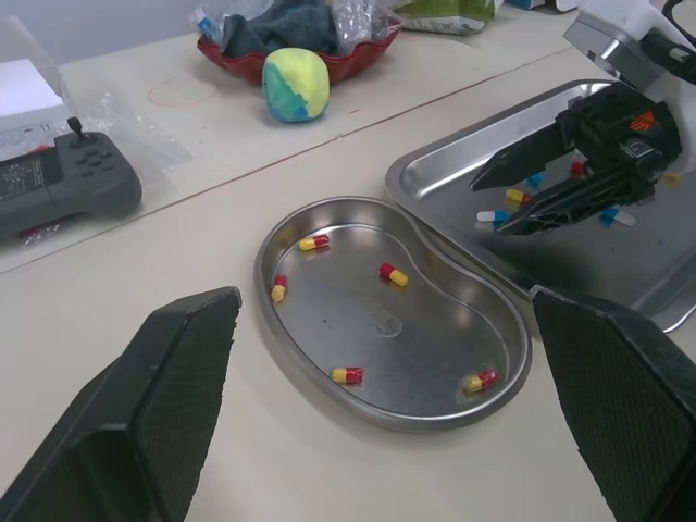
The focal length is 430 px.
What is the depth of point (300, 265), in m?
0.285
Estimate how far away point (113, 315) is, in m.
0.258
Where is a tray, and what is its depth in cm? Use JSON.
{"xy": [448, 326], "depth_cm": 24.6}
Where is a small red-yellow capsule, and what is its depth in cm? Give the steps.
Position in the image: (387, 271)
Edge pixels: (380, 266), (407, 281)
Size in pixels = √((407 - 380)² + (281 - 266)²) = 31 px
Real size ≈ 2.0 cm
Distance from the camera = focal length · real size / size in pixels = 430 · 2.0 / 31 = 27.7 cm
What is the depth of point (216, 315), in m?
0.086
